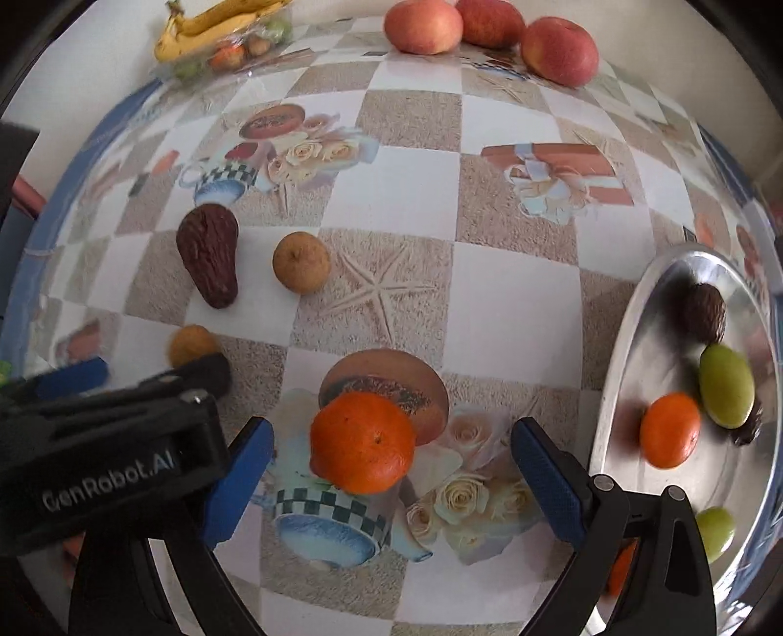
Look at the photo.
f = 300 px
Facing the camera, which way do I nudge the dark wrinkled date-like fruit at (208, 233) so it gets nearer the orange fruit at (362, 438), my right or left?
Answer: left
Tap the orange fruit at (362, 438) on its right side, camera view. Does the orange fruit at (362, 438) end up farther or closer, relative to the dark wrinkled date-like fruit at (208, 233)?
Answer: closer
